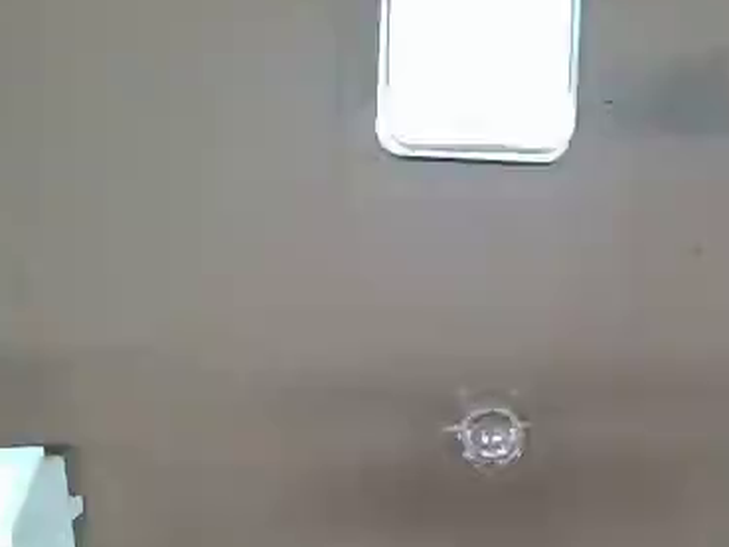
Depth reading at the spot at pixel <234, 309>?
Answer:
64.3 cm
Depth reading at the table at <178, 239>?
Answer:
64.4 cm
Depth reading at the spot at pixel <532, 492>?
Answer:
62.7 cm
